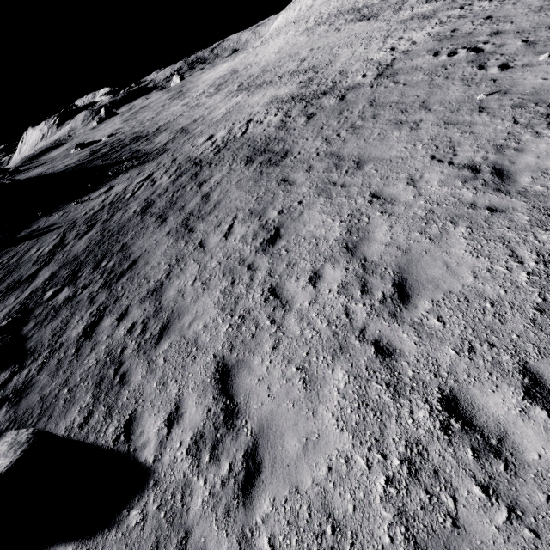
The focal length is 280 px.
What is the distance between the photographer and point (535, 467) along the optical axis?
316 cm

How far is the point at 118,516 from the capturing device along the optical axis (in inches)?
175

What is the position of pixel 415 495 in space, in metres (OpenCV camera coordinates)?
(1.72, 2.70, 3.37)

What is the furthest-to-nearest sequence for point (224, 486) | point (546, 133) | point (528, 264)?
point (546, 133), point (528, 264), point (224, 486)

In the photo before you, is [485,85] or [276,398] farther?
[485,85]

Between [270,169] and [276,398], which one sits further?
[270,169]

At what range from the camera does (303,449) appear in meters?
4.17

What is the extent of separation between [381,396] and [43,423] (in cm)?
735

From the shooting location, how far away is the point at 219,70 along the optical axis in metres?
72.2

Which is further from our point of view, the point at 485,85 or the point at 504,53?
the point at 504,53

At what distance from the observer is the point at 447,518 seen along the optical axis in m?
3.15

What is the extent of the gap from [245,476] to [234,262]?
528cm

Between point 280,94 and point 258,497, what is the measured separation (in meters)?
24.4

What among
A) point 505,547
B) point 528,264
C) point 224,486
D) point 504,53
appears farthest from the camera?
point 504,53

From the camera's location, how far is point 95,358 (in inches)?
285

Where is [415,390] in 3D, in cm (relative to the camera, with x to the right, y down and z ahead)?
(212, 174, 415)

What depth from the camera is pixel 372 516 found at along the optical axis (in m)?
3.39

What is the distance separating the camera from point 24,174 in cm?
4216

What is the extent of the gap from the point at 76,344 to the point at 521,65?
17.5 m

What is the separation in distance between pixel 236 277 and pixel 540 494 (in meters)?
6.52

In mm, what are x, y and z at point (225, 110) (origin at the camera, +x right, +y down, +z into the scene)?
(-4680, -15587, 26047)

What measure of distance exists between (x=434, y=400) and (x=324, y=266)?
3.55m

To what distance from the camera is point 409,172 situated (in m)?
8.06
